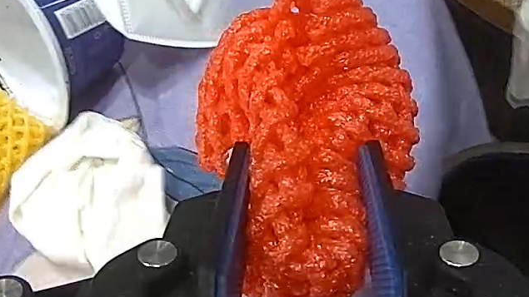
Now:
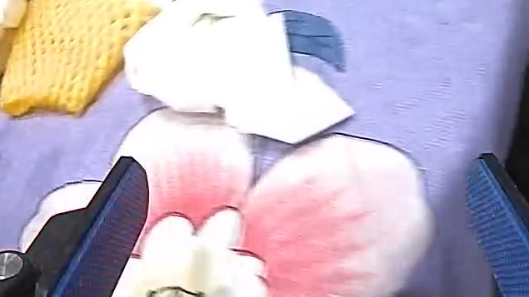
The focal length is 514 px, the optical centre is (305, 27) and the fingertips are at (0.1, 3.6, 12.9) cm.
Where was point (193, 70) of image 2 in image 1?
[69, 218]
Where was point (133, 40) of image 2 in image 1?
[20, 170]
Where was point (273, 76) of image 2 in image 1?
[146, 231]
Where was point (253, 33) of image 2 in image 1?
[132, 183]
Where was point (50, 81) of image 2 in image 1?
out of view
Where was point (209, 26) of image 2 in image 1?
[89, 170]
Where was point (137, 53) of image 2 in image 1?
[19, 192]
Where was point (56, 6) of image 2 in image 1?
out of view
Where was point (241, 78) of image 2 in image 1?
[114, 231]
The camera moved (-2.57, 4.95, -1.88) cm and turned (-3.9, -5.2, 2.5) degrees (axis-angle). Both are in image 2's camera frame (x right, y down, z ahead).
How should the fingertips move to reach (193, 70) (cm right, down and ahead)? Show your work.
In image 1: (69, 218)
Lens distortion: too large to triangulate
Depth ≈ 20.5 cm
Right of the camera ≈ -4.6 cm
Down from the camera ≈ 1.8 cm
Offset = (right, down, depth) - fingertips = (-4.6, 1.8, 20.5) - (0.1, 3.6, 12.9) = (-4.7, -1.8, 7.6) cm
Between the fingers? no
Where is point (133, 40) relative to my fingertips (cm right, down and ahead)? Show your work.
In image 1: (20, 170)
Lens distortion: too large to triangulate
Depth ≈ 22.8 cm
Right of the camera ≈ -8.0 cm
Down from the camera ≈ 0.6 cm
Offset = (right, down, depth) - fingertips = (-8.0, 0.6, 22.8) - (0.1, 3.6, 12.9) = (-8.1, -3.0, 9.9) cm
Between the fingers? no
